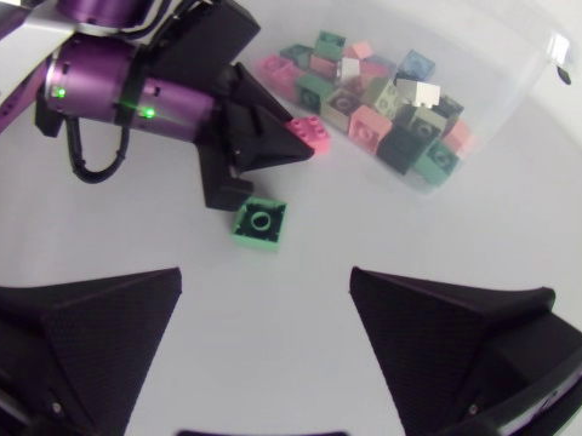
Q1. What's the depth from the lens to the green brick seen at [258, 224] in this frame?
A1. Close to 19.0 cm.

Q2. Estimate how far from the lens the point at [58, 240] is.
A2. The camera is 19.5 cm from the point at [58, 240].

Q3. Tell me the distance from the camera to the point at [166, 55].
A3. The depth is 11.8 cm.

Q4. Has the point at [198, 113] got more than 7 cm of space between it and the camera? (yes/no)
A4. yes

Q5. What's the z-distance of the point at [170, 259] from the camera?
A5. That's 19.4 cm.

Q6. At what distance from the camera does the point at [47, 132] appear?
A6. I'd estimate 12.4 cm.

